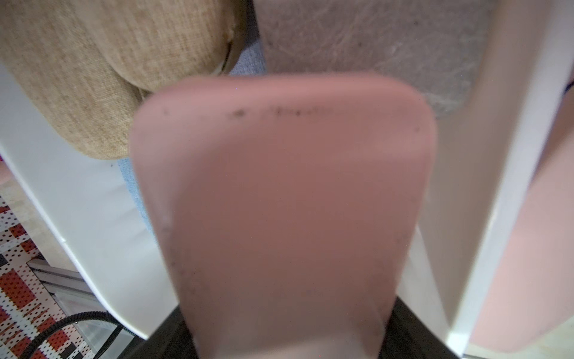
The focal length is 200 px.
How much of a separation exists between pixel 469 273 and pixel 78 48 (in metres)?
0.174

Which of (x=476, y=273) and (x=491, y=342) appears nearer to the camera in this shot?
(x=476, y=273)

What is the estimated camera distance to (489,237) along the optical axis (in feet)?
0.224

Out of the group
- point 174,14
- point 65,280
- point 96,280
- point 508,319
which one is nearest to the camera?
point 174,14

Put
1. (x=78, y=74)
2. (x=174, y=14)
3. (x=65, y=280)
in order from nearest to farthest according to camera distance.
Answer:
(x=174, y=14) < (x=78, y=74) < (x=65, y=280)

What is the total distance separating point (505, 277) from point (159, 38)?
20.0 cm

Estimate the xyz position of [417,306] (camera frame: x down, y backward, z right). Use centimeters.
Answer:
(7.0, -11.6, 7.5)

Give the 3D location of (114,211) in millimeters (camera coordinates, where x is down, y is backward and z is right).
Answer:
(27, -170, -148)

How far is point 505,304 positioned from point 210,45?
0.204m

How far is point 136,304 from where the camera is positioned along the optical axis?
0.591ft

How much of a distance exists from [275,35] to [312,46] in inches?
0.47

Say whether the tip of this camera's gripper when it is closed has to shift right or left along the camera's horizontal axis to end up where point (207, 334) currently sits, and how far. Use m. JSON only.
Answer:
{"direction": "left", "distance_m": 0.025}

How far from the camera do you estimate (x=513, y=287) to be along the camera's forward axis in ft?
0.384

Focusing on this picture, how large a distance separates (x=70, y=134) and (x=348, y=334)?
15.2 cm

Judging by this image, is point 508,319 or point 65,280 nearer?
point 508,319

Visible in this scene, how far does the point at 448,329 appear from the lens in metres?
0.090

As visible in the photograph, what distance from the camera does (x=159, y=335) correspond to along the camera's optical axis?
5.7cm

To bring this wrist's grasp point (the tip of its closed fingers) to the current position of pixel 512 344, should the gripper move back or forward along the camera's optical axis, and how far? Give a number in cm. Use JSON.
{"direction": "forward", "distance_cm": 3.9}

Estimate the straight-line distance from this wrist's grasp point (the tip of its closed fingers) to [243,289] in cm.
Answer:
4.5

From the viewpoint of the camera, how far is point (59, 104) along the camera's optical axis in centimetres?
9.4

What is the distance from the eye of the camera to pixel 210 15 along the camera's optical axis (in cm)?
6.3

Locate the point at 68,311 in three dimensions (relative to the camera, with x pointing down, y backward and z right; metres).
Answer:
(0.242, -0.388, -0.427)

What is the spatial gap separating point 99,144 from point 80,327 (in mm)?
537

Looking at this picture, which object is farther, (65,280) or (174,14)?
(65,280)

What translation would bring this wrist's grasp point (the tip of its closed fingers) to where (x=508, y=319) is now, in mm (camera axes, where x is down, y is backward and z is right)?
(33, -32, 138)

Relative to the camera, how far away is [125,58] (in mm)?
73

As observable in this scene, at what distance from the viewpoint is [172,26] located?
6.3cm
